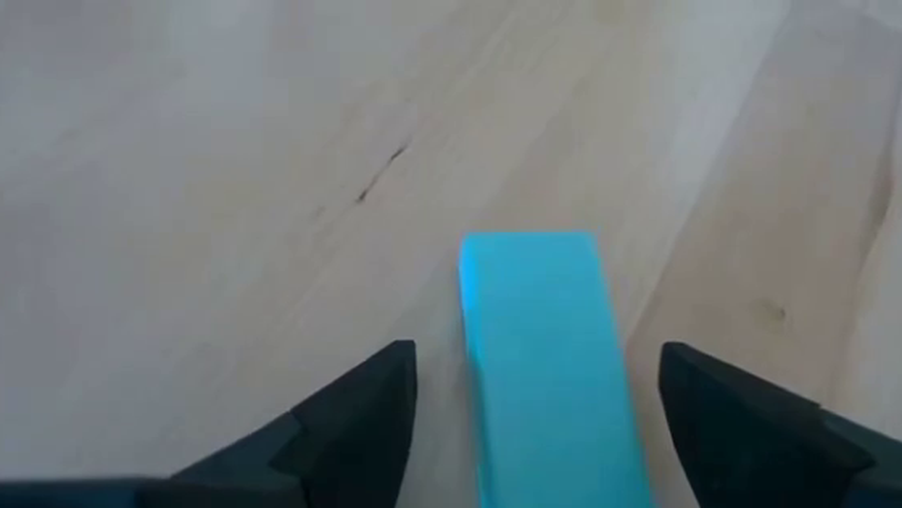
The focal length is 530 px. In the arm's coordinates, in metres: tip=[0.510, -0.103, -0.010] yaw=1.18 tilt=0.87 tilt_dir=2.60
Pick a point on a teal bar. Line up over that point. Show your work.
Teal bar: at (553, 379)
Where the gripper would land: (546, 379)
Offset right in the picture ≈ 0.000 m
Offset up in the picture ≈ -0.002 m
Picture right, in the arm's axes = (cos(yaw), sin(yaw)) = (cos(1.18), sin(1.18)) = (0.381, 0.925)
Picture up, in the arm's axes = (-sin(yaw), cos(yaw)) = (-0.925, 0.381)
Move = offset right × picture right + offset up × picture up = 0.000 × (0.381, 0.925) + (-0.002) × (-0.925, 0.381) = (0.002, -0.001) m
New position = tip + move = (0.510, -0.103) + (0.002, -0.001) = (0.512, -0.104) m
Distance to move = √(0.002² + (-0.001)²) = 0.002 m
Lined up to begin with (within 0.02 m)? 0.002 < 0.02, so yes
